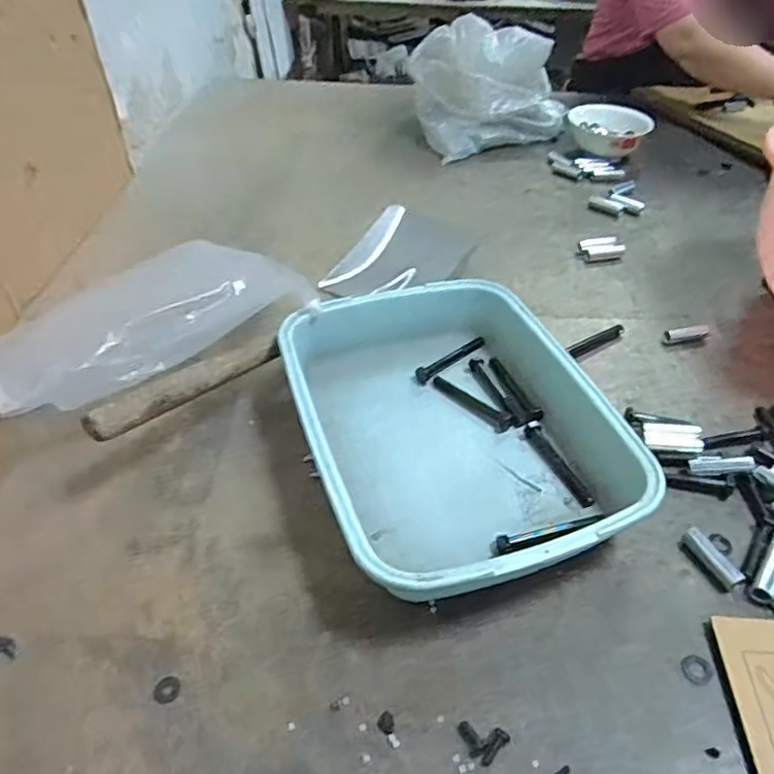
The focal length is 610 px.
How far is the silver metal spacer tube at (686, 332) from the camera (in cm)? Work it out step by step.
Edges: (664, 337), (709, 331)
True size ≈ 5.1 cm
Size in pixels = sqrt((709 - 664)^2 + (337 - 331)^2) = 45 px
Depth = focal length * true size / size in pixels = 610 * 5.1 / 45 = 69.1 cm
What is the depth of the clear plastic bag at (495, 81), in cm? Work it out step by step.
Edges: (409, 76), (553, 44)
True size ≈ 24.7 cm
Size in pixels = sqrt((553 - 409)^2 + (76 - 44)^2) = 148 px
Depth = focal length * true size / size in pixels = 610 * 24.7 / 148 = 101.8 cm
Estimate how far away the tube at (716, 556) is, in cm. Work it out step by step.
Edges: (686, 530), (739, 586)
True size ≈ 5.8 cm
Size in pixels = sqrt((739 - 686)^2 + (586 - 530)^2) = 77 px
Depth = focal length * true size / size in pixels = 610 * 5.8 / 77 = 45.9 cm
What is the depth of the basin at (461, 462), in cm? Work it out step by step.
Edges: (351, 559), (655, 457)
True size ≈ 26.9 cm
Size in pixels = sqrt((655 - 351)^2 + (559 - 457)^2) = 321 px
Depth = focal length * true size / size in pixels = 610 * 26.9 / 321 = 51.1 cm
